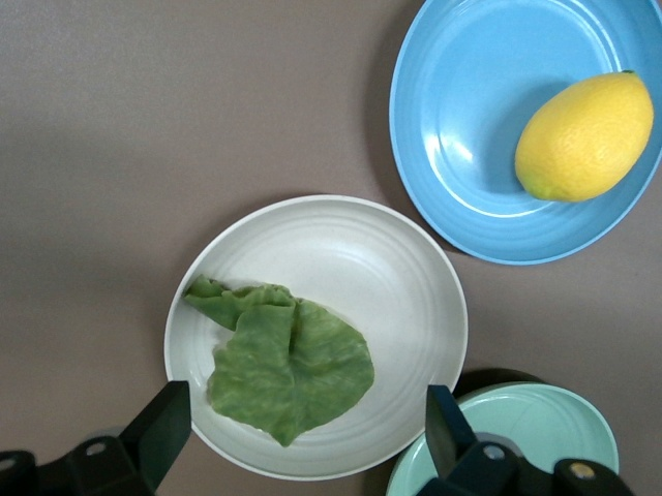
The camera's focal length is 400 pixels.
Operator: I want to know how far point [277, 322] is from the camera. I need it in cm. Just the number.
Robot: 25.6
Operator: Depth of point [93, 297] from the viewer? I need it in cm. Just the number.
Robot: 25.2
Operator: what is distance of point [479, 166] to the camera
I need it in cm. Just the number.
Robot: 27.0
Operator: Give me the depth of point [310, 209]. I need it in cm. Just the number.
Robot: 24.4
